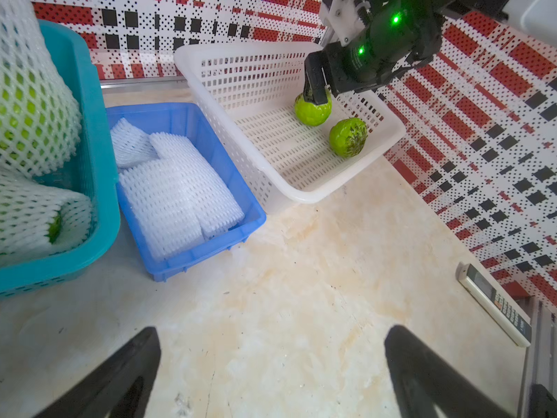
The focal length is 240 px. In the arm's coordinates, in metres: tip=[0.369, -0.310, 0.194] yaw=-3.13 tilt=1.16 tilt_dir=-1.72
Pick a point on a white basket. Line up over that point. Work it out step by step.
White basket: at (244, 79)
Spot straight below the gripper: (206, 376)
Offset right in the picture: about -0.014 m (as if seen from straight overhead; perspective puts the point's pixel right of the landing spot)
Offset up in the picture: about 0.396 m
Picture right, in the arm's axes = (cos(yaw), sin(yaw)) = (cos(-3.13), sin(-3.13)) = (-1.000, -0.012)
Picture up, in the arm's axes = (-sin(yaw), cos(yaw)) = (0.012, -1.000)
Move = offset right * picture right + offset up * picture up = -0.014 * (-1.000, -0.012) + 0.396 * (0.012, -1.000) = (0.019, -0.396) m
New position = tip + move = (0.369, -0.310) + (0.019, -0.396) = (0.388, -0.706) m
Distance to move = sqrt(0.019^2 + (-0.396)^2) = 0.396 m
Lined up already (within 0.02 m)? 0.396 >= 0.02, so no
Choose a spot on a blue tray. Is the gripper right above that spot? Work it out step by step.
Blue tray: at (174, 118)
Spot straight below the gripper: (206, 376)
Offset right in the picture: about -0.098 m
Offset up in the picture: about 0.267 m
Picture right, in the arm's axes = (cos(yaw), sin(yaw)) = (cos(-3.13), sin(-3.13)) = (-1.000, -0.012)
Picture up, in the arm's axes = (-sin(yaw), cos(yaw)) = (0.012, -1.000)
Move = offset right * picture right + offset up * picture up = -0.098 * (-1.000, -0.012) + 0.267 * (0.012, -1.000) = (0.101, -0.266) m
New position = tip + move = (0.369, -0.310) + (0.101, -0.266) = (0.470, -0.576) m
Distance to move = sqrt(0.101^2 + (-0.266)^2) = 0.285 m
Lined up (within 0.02 m)? 0.285 >= 0.02, so no
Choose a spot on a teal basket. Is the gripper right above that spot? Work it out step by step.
Teal basket: at (49, 273)
Spot straight below the gripper: (206, 376)
Offset right in the picture: about -0.115 m
Offset up in the picture: about 0.037 m
Picture right, in the arm's axes = (cos(yaw), sin(yaw)) = (cos(-3.13), sin(-3.13)) = (-1.000, -0.012)
Picture up, in the arm's axes = (-sin(yaw), cos(yaw)) = (0.012, -1.000)
Move = offset right * picture right + offset up * picture up = -0.115 * (-1.000, -0.012) + 0.037 * (0.012, -1.000) = (0.115, -0.036) m
New position = tip + move = (0.369, -0.310) + (0.115, -0.036) = (0.484, -0.346) m
Distance to move = sqrt(0.115^2 + (-0.036)^2) = 0.121 m
Lined up (within 0.02 m)? 0.121 >= 0.02, so no
